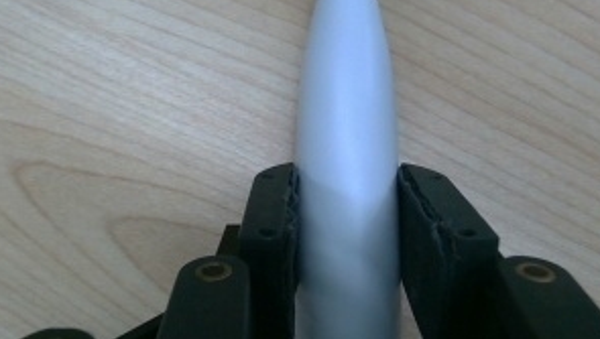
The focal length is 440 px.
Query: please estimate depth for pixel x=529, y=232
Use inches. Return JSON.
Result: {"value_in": 4.7}
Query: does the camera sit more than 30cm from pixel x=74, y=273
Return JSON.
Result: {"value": false}
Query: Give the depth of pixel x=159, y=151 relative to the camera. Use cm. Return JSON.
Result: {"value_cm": 11.8}
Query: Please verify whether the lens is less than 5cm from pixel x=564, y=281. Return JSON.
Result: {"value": false}
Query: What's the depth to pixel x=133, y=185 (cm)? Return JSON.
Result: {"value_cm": 11.7}
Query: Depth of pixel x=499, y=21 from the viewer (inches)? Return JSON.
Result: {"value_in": 5.1}
